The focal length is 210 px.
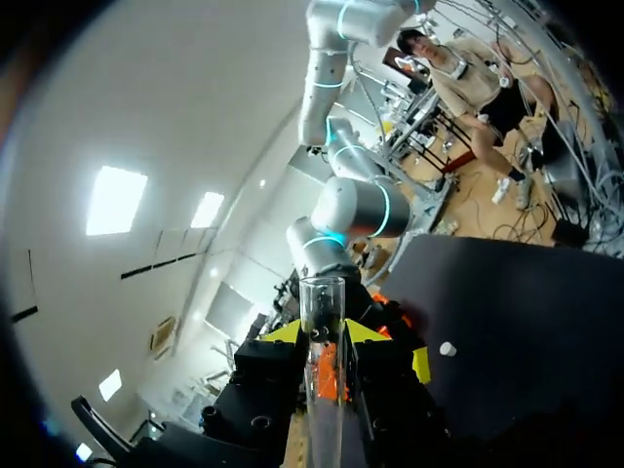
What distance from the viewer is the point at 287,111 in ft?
10.687

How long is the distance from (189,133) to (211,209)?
1510mm

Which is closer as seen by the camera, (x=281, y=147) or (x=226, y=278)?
(x=281, y=147)

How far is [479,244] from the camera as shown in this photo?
339 mm

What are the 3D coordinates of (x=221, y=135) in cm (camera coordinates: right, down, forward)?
(-124.9, -135.7, 209.0)

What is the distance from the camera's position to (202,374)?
3704mm

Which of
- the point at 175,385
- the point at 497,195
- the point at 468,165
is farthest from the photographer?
the point at 175,385

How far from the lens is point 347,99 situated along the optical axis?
4734 mm

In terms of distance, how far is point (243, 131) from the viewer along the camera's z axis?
8.144 feet

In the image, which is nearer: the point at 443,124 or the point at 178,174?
the point at 443,124

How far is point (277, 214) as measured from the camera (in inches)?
200.52

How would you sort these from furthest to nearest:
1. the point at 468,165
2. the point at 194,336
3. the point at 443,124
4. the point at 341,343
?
the point at 194,336 > the point at 468,165 > the point at 443,124 > the point at 341,343

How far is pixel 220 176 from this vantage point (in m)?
2.687

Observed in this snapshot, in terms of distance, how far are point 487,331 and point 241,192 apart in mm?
3863

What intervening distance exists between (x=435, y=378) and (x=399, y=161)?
17.790 ft

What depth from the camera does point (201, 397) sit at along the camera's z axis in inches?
120.23

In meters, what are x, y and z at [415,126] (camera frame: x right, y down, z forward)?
(0.954, -1.209, 1.715)

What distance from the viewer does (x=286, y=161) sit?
188.04 inches

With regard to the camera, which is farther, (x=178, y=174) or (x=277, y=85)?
(x=277, y=85)

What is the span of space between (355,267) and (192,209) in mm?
2842

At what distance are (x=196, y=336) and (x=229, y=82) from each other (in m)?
6.043

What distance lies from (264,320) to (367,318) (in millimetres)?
5589

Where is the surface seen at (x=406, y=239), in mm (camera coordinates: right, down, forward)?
(755, -45, 1770)
